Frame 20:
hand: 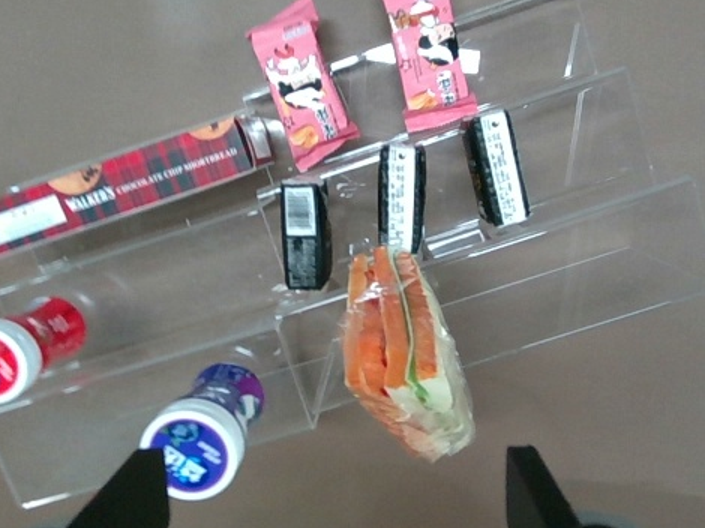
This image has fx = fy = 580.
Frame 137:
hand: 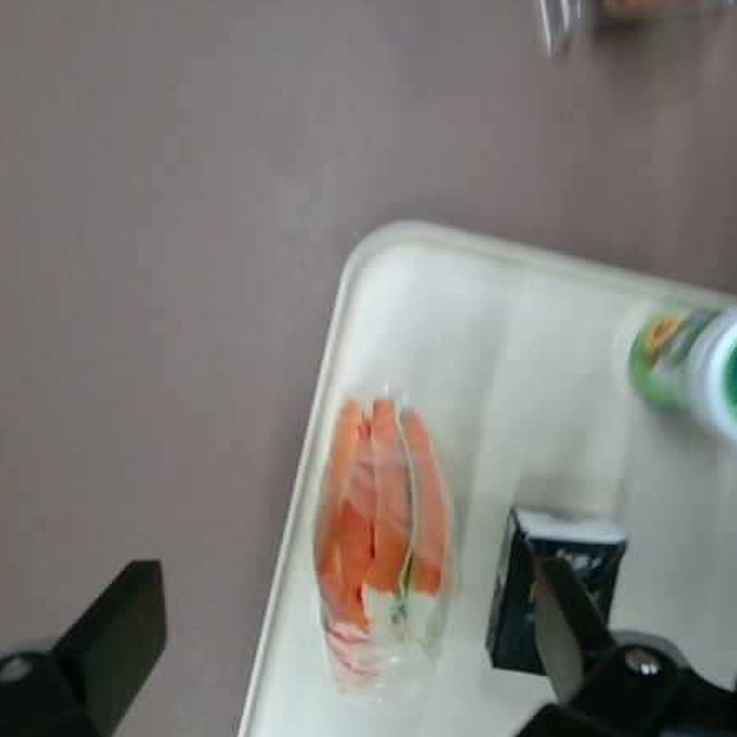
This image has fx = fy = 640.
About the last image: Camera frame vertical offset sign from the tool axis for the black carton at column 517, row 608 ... down
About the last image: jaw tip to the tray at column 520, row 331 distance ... 18.4 centimetres
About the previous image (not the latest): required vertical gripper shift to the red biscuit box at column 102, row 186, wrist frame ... up by 6.8 centimetres
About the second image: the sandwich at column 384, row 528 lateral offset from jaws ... right by 0.4 centimetres
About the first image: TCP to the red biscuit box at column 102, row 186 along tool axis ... 27.3 centimetres
